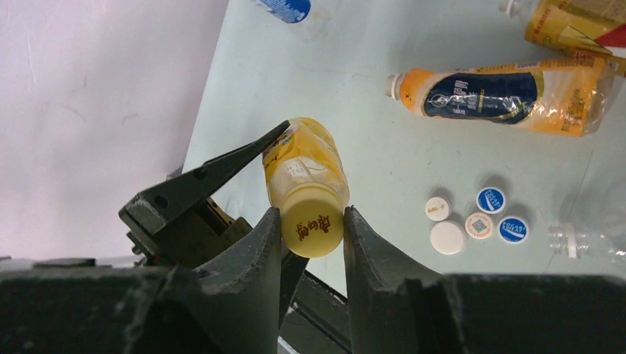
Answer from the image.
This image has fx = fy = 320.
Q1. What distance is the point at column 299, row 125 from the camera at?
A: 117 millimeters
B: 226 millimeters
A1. B

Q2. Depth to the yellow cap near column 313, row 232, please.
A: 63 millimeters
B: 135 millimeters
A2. B

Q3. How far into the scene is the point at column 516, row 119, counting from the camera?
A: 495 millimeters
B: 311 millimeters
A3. B

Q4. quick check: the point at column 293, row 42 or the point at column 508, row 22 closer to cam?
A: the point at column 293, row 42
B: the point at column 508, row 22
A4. B

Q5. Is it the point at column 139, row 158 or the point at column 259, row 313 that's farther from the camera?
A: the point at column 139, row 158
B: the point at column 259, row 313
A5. A

